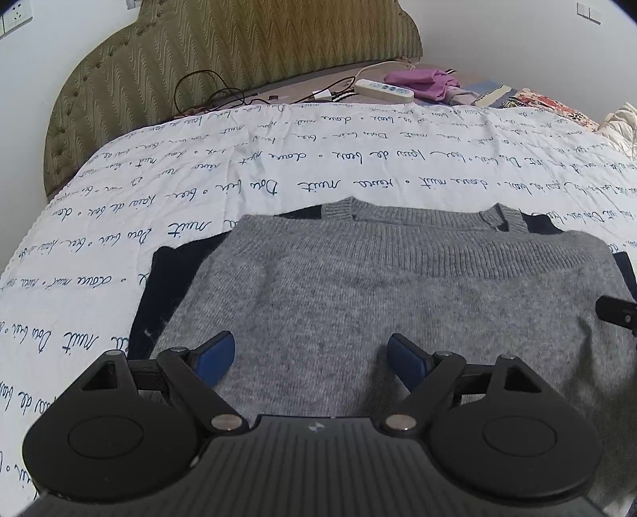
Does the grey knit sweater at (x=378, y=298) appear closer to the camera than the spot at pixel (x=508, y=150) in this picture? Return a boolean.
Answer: true
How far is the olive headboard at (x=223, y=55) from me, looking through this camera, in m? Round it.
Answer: 0.70 metres
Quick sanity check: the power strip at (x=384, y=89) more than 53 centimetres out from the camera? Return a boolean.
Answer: true
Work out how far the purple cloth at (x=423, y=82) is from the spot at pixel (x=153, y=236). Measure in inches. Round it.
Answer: 34 inches
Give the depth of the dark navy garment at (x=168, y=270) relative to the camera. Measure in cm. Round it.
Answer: 21 centimetres
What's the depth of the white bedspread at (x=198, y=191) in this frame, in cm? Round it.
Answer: 32 centimetres
